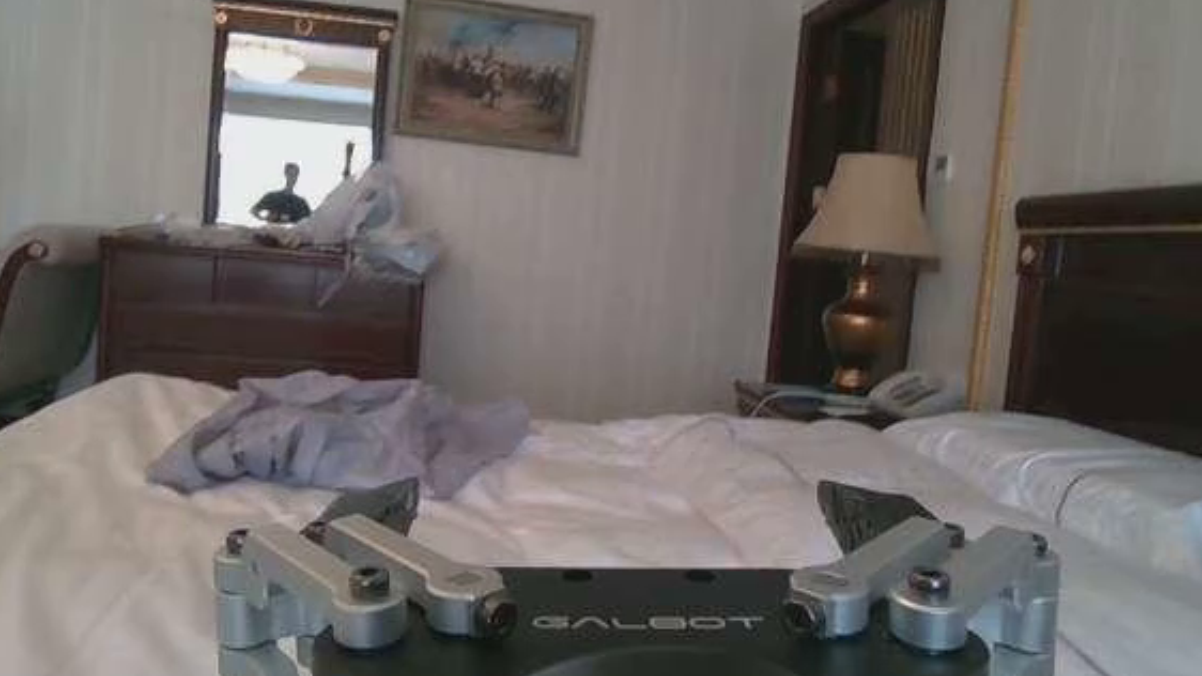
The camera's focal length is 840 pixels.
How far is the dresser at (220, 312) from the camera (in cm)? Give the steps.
Physical size ~ 112.4 cm
Opposite edges: (101, 304), (419, 326)
Apparent size = sqrt((419 - 101)**2 + (326 - 304)**2) = 319 px
Depth = focal length * physical size / apparent size = 840 * 112.4 / 319 = 296.0 cm
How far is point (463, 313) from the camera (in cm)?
364.5
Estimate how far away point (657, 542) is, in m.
1.002
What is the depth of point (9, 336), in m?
2.760
